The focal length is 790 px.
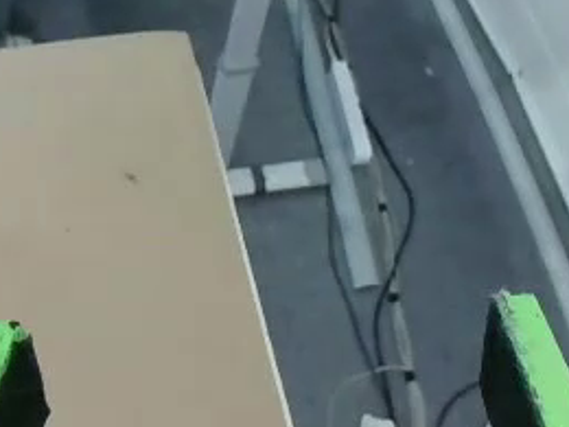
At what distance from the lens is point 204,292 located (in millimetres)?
581

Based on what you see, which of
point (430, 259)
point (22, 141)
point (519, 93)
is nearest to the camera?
point (22, 141)

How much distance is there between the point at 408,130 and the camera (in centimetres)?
179.7

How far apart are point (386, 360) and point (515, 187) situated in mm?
535

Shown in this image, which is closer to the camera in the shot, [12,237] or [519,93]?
[12,237]

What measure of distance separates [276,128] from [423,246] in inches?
16.15

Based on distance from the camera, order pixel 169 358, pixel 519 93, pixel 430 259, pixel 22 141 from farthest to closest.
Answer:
1. pixel 519 93
2. pixel 430 259
3. pixel 22 141
4. pixel 169 358

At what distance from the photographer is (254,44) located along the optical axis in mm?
1169

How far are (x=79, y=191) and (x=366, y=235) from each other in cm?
110.8

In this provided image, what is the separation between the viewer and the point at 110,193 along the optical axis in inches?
23.57

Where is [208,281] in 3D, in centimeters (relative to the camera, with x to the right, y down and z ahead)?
(-5.6, 5.1, 58.5)

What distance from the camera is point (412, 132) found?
1800 mm

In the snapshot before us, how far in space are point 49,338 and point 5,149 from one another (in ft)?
0.519

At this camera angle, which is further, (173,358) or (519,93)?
(519,93)

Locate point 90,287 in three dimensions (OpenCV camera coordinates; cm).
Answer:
(-14.0, 5.5, 56.4)

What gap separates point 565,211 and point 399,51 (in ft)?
1.840

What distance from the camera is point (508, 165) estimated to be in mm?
1803

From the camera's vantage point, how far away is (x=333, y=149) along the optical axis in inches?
68.33

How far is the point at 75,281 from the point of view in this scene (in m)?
0.564

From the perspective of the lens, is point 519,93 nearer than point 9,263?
No

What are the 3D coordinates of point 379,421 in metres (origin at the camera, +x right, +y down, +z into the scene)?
(0.182, 0.397, 1.473)

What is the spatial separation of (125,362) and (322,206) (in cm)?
114.1

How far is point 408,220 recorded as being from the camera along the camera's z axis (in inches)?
66.40
